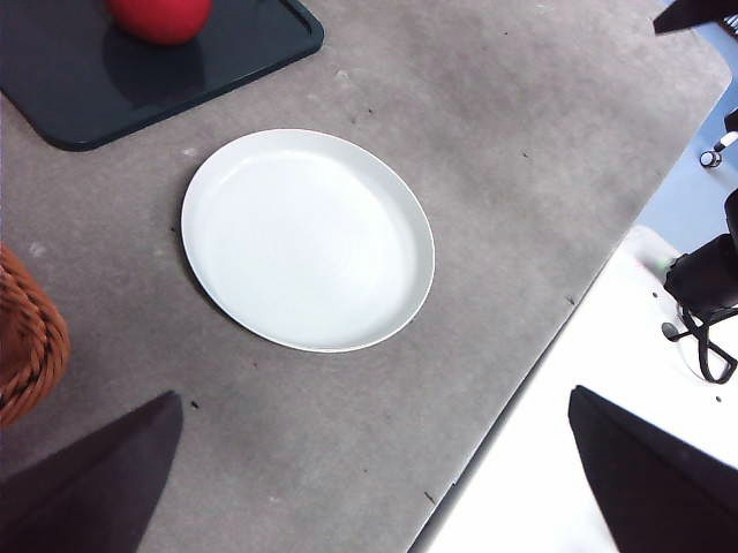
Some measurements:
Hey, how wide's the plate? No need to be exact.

~188mm.

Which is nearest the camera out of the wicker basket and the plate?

The wicker basket.

